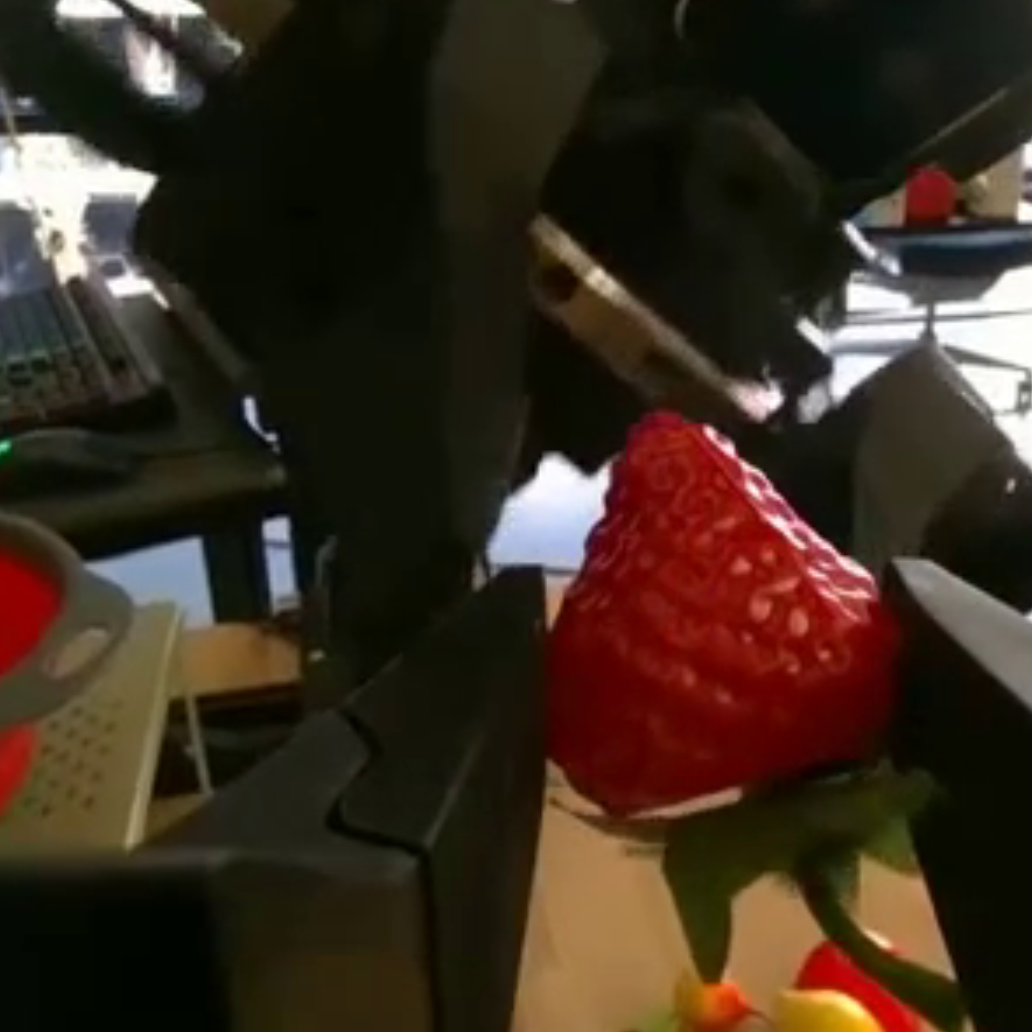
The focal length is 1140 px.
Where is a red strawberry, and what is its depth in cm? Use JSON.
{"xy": [725, 638], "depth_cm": 8.8}
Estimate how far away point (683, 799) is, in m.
0.087
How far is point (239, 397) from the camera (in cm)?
103.7
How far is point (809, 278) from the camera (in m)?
0.172
